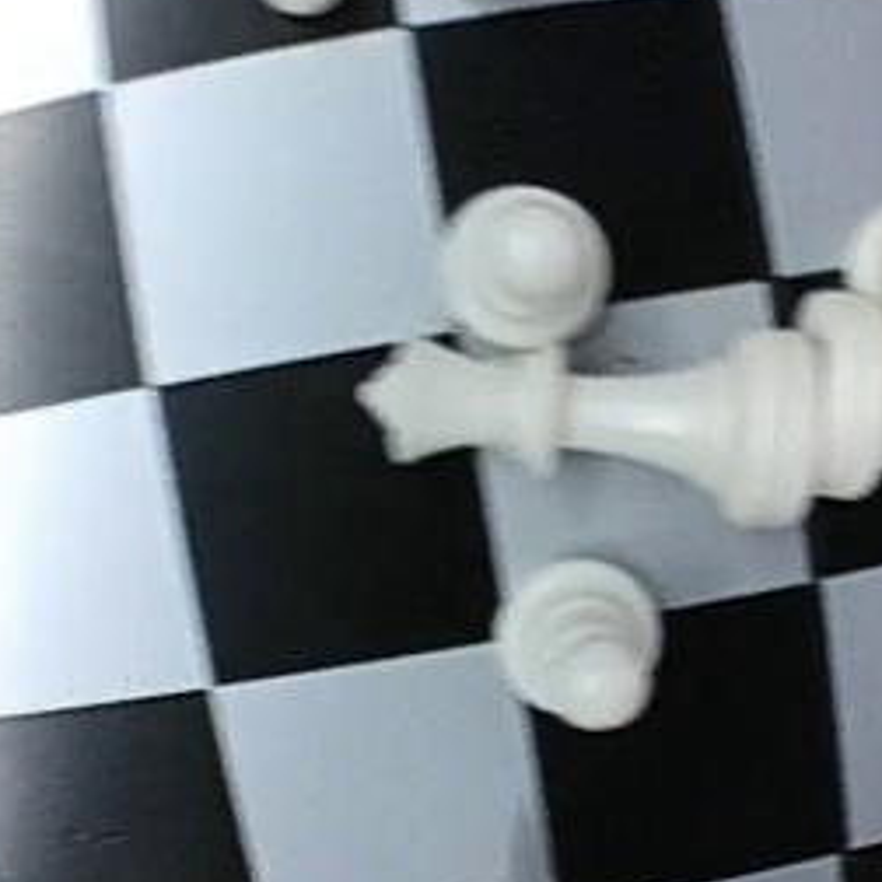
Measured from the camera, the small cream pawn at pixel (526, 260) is 111 mm away.
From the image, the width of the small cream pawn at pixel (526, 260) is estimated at 16 mm.
